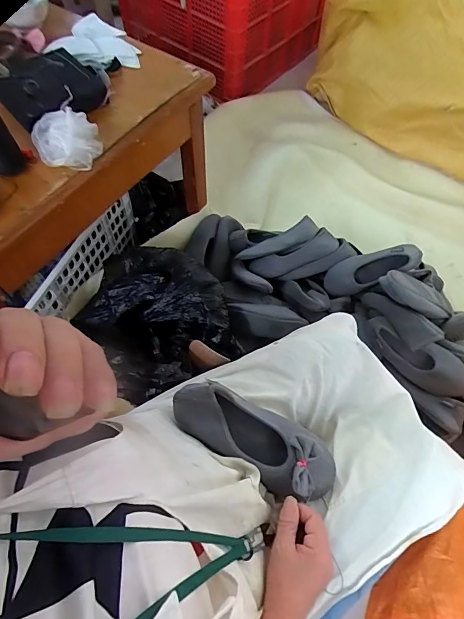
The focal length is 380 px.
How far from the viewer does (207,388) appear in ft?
1.616

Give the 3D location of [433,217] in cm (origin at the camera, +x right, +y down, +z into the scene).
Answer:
(74.5, -34.0, 139.3)

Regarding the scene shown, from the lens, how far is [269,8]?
55.98 inches

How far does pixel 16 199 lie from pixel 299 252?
0.665 metres

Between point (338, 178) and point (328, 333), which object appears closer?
point (328, 333)

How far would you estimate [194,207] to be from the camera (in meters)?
1.029

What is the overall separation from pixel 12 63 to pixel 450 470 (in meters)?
1.139

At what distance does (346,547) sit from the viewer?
478 mm

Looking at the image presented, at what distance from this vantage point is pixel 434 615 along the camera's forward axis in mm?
592

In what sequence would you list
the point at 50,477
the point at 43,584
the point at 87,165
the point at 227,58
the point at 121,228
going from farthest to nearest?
the point at 227,58 → the point at 121,228 → the point at 87,165 → the point at 50,477 → the point at 43,584

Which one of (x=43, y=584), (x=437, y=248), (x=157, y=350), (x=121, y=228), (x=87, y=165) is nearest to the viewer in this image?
(x=43, y=584)

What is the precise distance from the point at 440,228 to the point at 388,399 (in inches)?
39.14

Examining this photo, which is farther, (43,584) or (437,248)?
(437,248)

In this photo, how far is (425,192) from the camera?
1.471 m

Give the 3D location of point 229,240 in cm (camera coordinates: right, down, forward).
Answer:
(-0.6, -19.5, 106.8)

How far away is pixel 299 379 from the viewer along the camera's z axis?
580 mm

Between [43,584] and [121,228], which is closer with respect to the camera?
[43,584]

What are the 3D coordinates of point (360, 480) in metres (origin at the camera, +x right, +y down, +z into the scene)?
(0.177, 0.235, 0.519)

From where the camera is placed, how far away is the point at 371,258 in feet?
3.127

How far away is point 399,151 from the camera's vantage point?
58.40 inches

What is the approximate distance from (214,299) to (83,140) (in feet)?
1.357

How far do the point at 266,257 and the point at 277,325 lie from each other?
19.4cm

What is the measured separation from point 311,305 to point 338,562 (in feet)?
1.971
